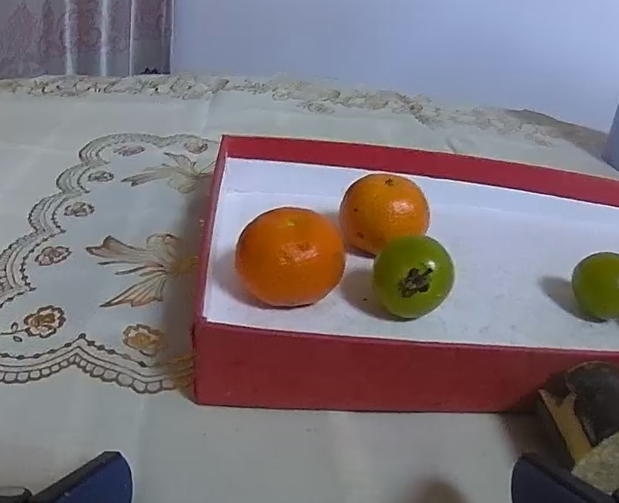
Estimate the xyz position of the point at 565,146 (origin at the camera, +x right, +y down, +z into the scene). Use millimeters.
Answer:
(278, -120, 583)

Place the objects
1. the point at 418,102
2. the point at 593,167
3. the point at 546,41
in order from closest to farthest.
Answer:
1. the point at 593,167
2. the point at 418,102
3. the point at 546,41

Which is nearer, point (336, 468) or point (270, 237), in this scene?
point (336, 468)

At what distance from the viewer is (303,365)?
0.585 feet

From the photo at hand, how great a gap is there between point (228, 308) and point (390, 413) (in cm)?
8.2

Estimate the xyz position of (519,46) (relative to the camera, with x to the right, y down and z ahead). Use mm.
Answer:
(418, -423, 1068)

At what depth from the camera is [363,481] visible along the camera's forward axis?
0.17 meters

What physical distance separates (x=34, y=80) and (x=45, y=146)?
232mm

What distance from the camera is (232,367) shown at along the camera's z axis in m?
0.18

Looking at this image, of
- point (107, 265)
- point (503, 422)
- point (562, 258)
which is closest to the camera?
point (503, 422)

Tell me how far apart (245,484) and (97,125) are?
36.3cm

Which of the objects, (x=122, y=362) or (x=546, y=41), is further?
(x=546, y=41)

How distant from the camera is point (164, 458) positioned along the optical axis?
16.4 centimetres

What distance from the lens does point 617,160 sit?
1.792 ft

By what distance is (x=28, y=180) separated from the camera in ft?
1.10

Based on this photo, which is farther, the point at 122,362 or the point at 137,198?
the point at 137,198

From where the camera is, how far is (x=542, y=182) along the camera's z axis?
0.36 metres

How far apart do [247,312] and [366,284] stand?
0.06 m

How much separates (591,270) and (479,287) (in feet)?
0.19

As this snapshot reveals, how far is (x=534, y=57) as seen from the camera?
106.8 centimetres

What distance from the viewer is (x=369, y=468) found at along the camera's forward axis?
0.17 meters

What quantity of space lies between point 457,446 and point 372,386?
0.04 metres

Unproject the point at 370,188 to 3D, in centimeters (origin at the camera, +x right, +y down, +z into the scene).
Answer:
(2.9, -3.1, 27.7)
